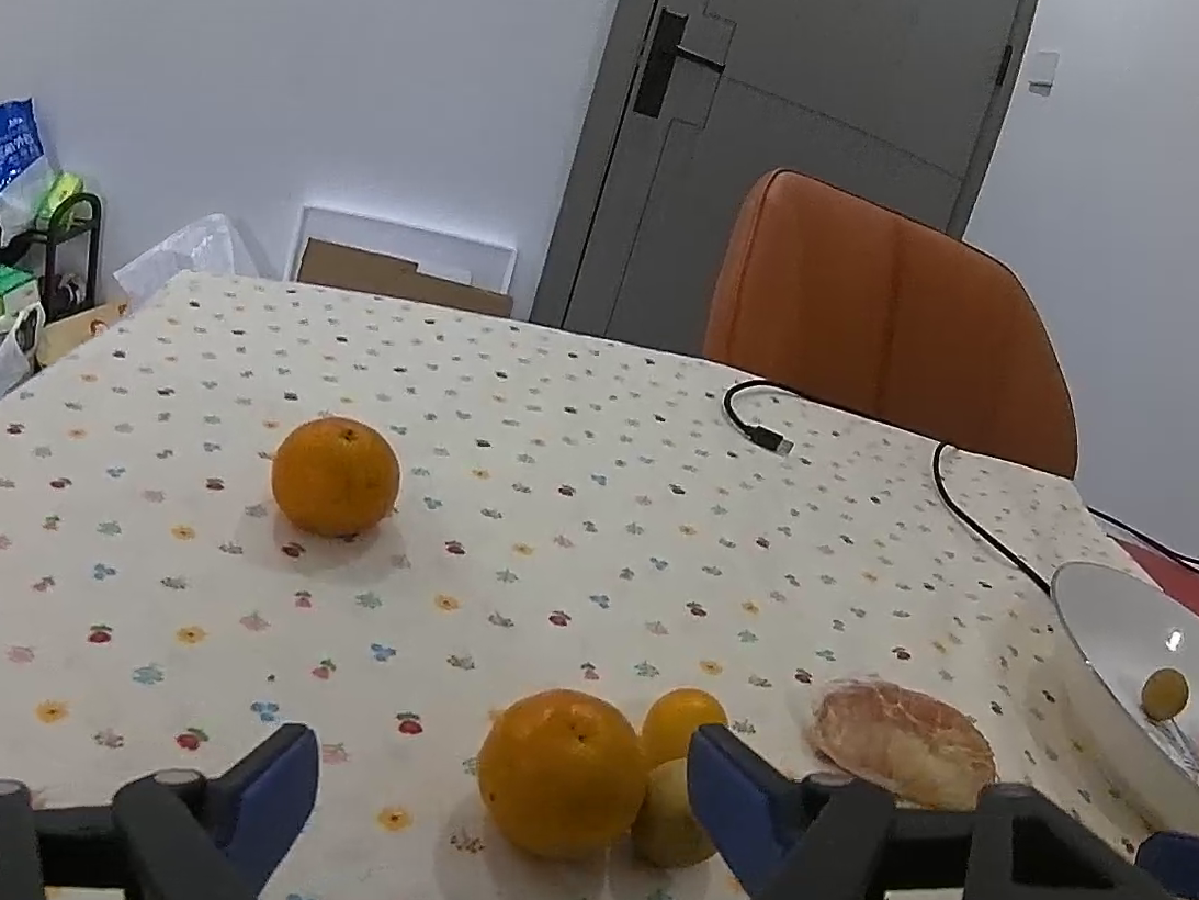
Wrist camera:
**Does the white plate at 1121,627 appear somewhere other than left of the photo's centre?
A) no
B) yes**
B) yes

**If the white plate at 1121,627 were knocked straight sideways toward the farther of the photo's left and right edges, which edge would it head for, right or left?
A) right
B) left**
B) left

